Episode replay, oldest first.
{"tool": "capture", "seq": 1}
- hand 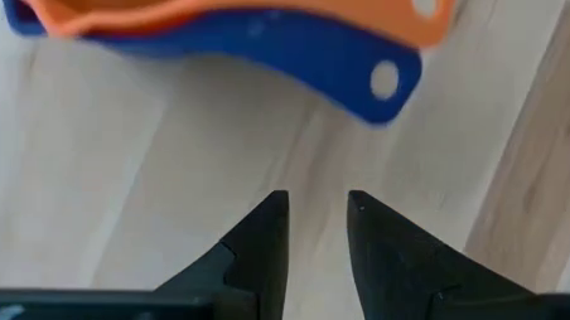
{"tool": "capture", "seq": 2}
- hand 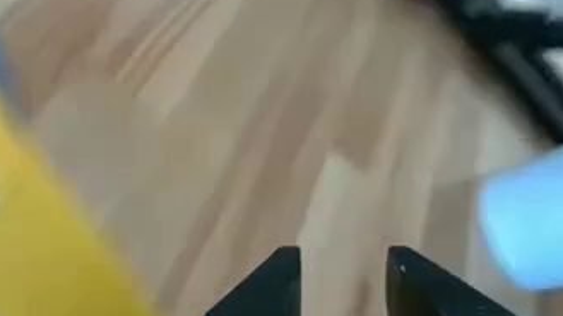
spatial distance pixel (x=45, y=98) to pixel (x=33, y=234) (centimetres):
10.6
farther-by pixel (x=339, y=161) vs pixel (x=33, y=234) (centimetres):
19.0
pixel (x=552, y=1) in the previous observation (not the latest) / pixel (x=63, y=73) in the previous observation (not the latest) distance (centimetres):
20.3
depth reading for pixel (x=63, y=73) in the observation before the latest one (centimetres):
15.9
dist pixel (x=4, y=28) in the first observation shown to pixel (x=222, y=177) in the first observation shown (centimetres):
10.3
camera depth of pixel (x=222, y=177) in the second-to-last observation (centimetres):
16.4
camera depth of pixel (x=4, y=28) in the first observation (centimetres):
15.7
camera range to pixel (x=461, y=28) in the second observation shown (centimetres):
47.5
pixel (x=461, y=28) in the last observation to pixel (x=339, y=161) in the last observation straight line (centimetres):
22.3
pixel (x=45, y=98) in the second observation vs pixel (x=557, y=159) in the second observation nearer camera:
pixel (x=45, y=98) in the second observation
